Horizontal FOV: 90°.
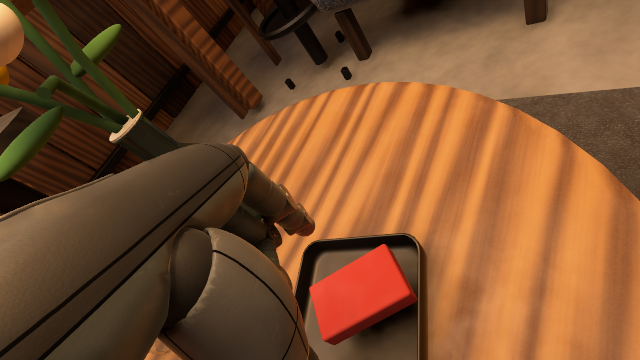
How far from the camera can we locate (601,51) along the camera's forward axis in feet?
3.004

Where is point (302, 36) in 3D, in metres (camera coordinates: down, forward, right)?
(-0.688, 1.529, -0.084)

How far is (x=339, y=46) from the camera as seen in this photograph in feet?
5.814

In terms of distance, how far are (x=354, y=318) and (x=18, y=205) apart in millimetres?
865

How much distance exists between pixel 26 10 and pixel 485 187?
1866 millimetres

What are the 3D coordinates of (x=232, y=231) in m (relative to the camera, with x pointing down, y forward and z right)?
(0.027, 0.170, -0.047)

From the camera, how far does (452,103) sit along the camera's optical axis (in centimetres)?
42.3

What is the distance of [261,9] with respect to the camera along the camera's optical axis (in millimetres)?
2326

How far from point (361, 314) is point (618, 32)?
118.1cm

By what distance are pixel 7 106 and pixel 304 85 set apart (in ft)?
5.548

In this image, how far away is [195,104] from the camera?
2.490 m

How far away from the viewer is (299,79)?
1803mm

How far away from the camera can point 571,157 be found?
306mm

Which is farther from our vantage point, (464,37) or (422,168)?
(464,37)

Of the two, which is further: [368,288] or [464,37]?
[464,37]

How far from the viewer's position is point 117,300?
0.061 m

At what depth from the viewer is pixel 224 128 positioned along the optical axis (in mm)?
1964

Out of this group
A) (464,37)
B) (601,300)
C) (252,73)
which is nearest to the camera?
(601,300)

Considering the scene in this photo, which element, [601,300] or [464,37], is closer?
[601,300]

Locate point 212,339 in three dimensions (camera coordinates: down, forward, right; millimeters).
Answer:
(41, 81, -27)

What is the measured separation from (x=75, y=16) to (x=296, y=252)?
2.473m

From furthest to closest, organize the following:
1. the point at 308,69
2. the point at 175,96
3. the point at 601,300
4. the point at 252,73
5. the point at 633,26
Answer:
the point at 175,96
the point at 252,73
the point at 308,69
the point at 633,26
the point at 601,300
